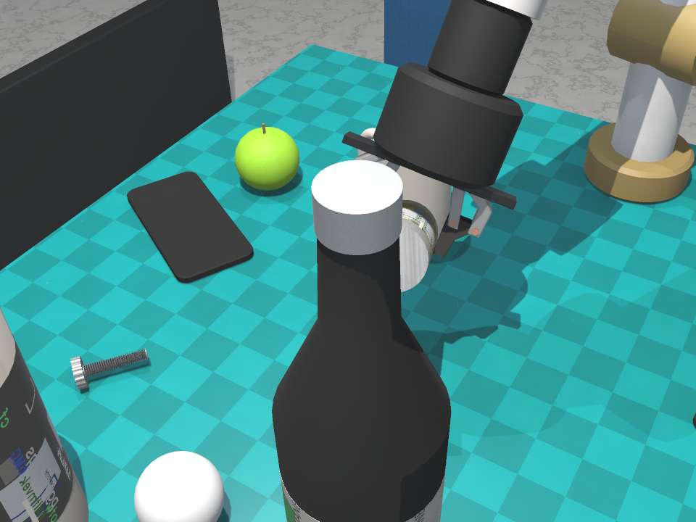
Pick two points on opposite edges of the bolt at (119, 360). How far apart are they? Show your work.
Actual size ≈ 5.3 cm
Edges: (73, 374), (146, 353)
Size in the image = √((146 - 73)² + (374 - 353)²) = 76 px
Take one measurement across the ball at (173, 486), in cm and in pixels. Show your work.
Actual size ≈ 5.1 cm
Edges: (136, 486), (222, 486)
Size in the image = 222 - 136 = 86 px
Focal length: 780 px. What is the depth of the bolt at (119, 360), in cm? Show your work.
Depth = focal length · actual size / size in the image = 780 · 5.3 / 76 = 54.4 cm
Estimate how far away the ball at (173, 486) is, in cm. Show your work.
Depth = focal length · actual size / size in the image = 780 · 5.1 / 86 = 46.3 cm
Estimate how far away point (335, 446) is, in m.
0.300
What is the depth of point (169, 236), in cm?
70.0
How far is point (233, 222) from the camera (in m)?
0.714
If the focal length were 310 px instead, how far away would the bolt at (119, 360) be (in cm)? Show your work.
Depth = focal length · actual size / size in the image = 310 · 5.3 / 76 = 21.6 cm
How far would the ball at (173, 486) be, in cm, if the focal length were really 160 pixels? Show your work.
Depth = focal length · actual size / size in the image = 160 · 5.1 / 86 = 9.5 cm
